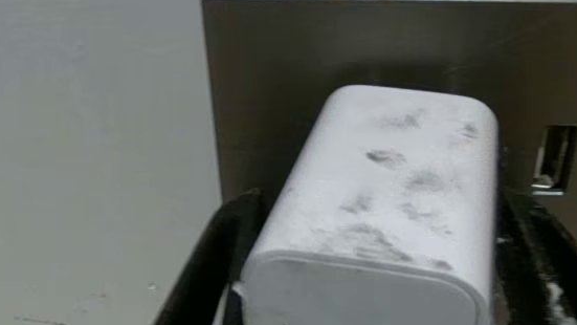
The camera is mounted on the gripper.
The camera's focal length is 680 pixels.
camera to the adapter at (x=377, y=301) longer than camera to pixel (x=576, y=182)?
No.
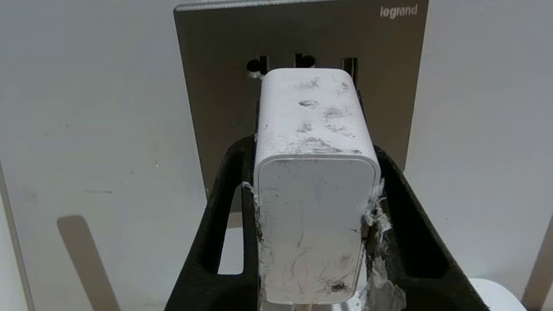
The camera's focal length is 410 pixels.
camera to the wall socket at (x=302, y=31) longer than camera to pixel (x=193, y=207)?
No.
